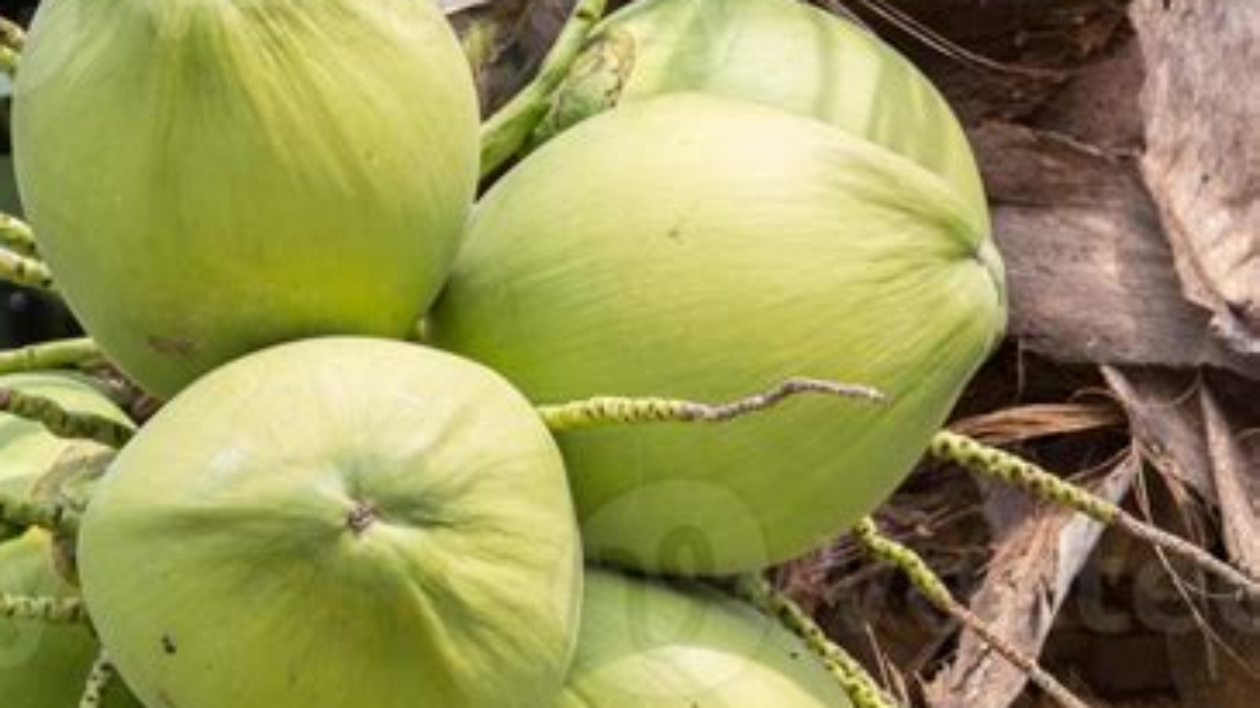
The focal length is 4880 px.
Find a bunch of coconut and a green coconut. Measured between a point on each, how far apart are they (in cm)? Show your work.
Bunch of coconut: pixel (353, 595), depth: about 168.3 cm
Green coconut: pixel (726, 316), depth: about 179.2 cm
Difference across the image: about 17.0 cm
Depth difference = 179.2 - 168.3 = 10.9 cm
Total distance = sqrt(difference across the image^2 + depth difference^2) = sqrt(17.0^2 + 10.9^2) = 20.2 cm
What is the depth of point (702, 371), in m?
1.788
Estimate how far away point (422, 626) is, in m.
1.689
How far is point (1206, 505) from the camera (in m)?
2.071
